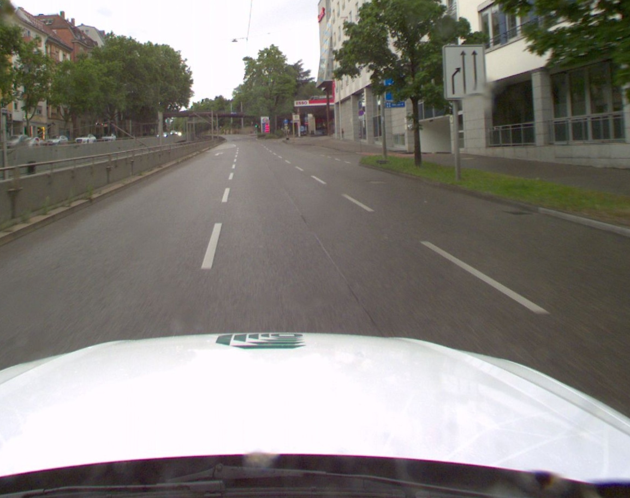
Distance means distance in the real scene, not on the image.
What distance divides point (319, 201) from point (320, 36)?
6674cm

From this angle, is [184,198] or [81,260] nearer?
[81,260]

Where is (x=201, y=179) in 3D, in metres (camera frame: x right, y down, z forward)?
(-3.75, -2.20, 17.02)

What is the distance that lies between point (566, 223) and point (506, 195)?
2879mm

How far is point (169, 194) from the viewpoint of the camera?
42.2ft

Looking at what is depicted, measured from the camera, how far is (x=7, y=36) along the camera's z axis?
38357 mm

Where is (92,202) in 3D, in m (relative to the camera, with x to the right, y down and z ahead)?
(-4.98, -0.98, 11.38)

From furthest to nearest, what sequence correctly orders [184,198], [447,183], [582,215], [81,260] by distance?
[447,183] → [184,198] → [582,215] → [81,260]

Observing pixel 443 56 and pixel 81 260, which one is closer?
pixel 81 260

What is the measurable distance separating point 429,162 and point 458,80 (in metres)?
6.39

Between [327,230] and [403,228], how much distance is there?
1197mm

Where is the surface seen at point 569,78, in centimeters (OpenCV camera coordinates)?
(1069, -718, 2286)

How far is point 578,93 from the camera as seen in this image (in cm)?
2287

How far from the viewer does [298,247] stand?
7.16m

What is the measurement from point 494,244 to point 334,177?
10.7 metres

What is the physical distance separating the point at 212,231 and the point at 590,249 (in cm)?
512

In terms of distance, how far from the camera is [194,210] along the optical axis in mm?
10293

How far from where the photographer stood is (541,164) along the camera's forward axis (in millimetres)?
19281

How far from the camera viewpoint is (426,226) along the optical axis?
8.69 meters

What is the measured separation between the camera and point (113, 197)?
12.5m

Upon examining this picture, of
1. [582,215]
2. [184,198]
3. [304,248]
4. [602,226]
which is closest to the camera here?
[304,248]

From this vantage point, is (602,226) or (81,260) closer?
(81,260)

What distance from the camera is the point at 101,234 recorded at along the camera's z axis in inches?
312
